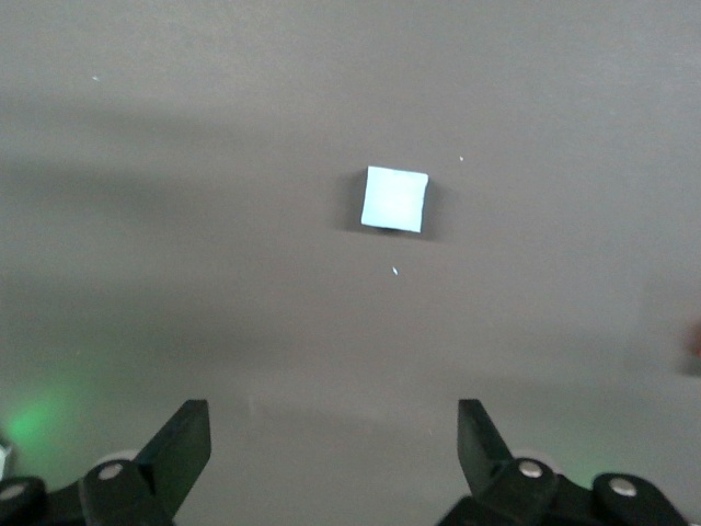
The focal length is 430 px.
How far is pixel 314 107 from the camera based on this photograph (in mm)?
465

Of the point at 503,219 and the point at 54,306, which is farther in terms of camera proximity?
the point at 54,306

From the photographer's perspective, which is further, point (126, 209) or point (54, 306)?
point (54, 306)

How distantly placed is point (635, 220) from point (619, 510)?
47.6 cm

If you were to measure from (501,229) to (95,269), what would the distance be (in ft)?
1.622

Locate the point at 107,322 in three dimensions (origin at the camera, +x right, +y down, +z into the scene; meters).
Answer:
(-0.316, 0.075, 0.541)

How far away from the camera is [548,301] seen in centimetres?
50.1

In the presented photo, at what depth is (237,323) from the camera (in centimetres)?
53.1

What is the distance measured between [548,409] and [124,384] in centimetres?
55.3

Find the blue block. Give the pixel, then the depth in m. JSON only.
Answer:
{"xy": [394, 198], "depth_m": 0.455}

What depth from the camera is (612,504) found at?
0.090m

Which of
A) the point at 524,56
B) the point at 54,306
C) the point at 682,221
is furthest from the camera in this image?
the point at 54,306

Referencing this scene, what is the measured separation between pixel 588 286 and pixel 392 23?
36.8 cm

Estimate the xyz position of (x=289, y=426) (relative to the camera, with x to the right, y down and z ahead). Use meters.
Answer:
(-0.084, 0.215, 0.560)

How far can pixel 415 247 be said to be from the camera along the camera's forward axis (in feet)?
1.625

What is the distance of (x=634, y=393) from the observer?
0.521 m

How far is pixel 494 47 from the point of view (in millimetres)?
440

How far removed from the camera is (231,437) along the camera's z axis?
0.568m
